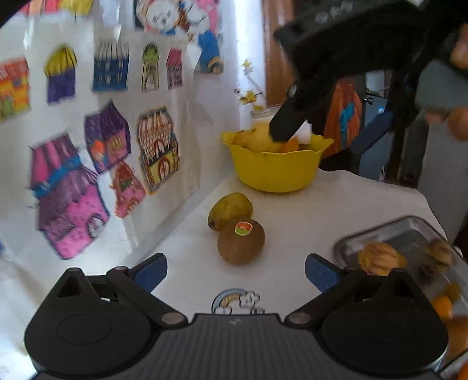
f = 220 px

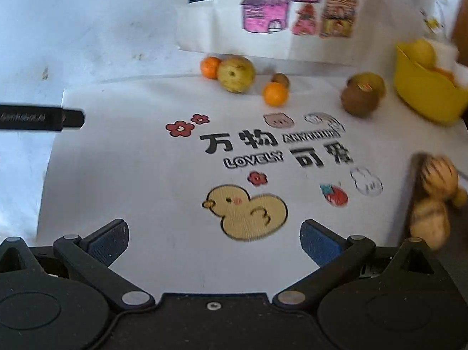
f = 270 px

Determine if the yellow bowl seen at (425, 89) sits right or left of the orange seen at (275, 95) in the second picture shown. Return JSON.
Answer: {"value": "right"}
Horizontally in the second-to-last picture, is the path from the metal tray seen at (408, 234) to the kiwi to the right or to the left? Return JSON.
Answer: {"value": "left"}
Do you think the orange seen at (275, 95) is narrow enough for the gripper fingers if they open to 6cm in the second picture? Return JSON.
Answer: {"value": true}
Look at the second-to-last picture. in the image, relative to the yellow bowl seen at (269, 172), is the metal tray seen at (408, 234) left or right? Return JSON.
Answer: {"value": "right"}
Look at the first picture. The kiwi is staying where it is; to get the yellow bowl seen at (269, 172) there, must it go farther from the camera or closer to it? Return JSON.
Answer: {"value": "closer"}
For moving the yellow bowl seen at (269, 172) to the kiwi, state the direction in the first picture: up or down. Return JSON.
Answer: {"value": "down"}
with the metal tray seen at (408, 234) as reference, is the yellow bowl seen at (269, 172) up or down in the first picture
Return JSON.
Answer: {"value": "up"}
